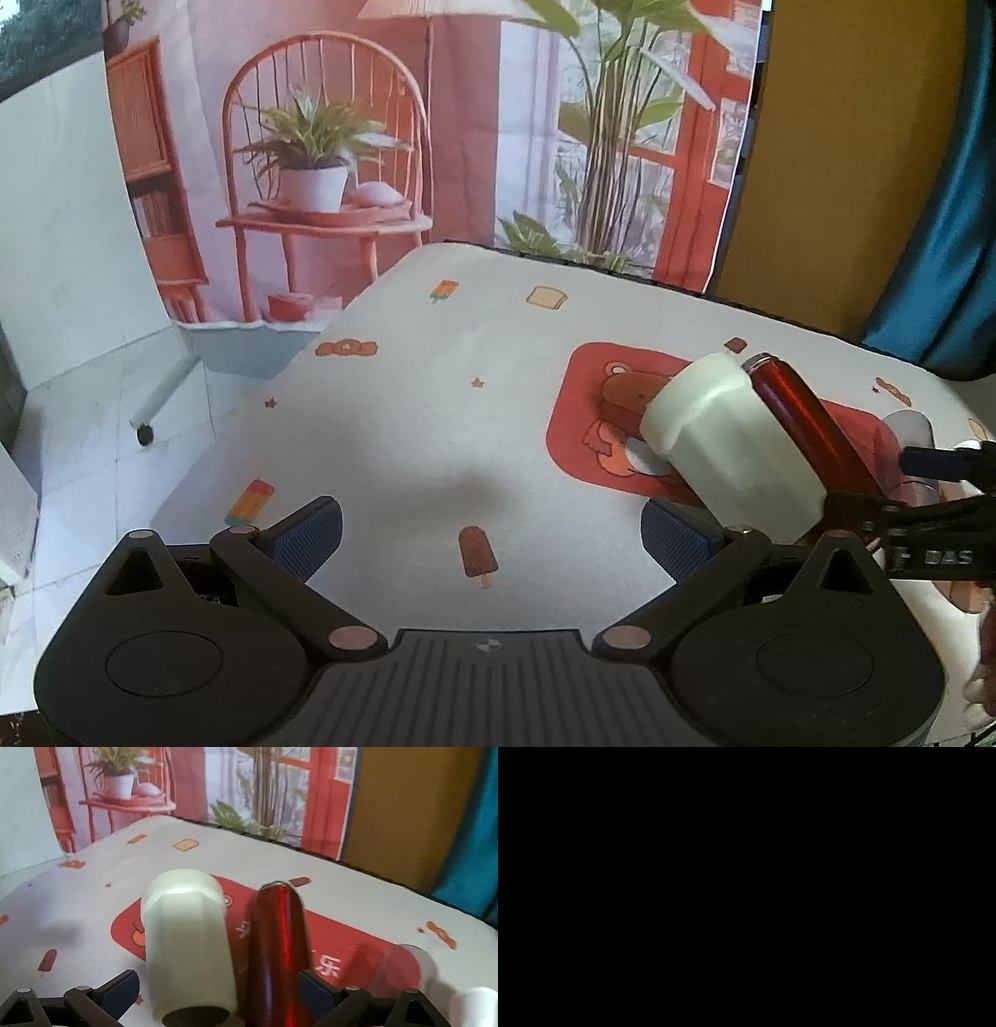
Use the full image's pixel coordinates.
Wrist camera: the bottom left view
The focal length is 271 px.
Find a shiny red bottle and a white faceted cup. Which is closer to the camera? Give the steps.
Shiny red bottle: pixel (278, 953), depth: about 21.1 cm
White faceted cup: pixel (188, 945), depth: about 18.7 cm
Comparison: 18.7 < 21.1
Closer: white faceted cup
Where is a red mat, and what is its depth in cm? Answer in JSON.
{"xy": [340, 942], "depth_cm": 27.4}
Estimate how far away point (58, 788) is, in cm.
81.5
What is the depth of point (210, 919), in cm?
20.8
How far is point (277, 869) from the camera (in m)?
0.386
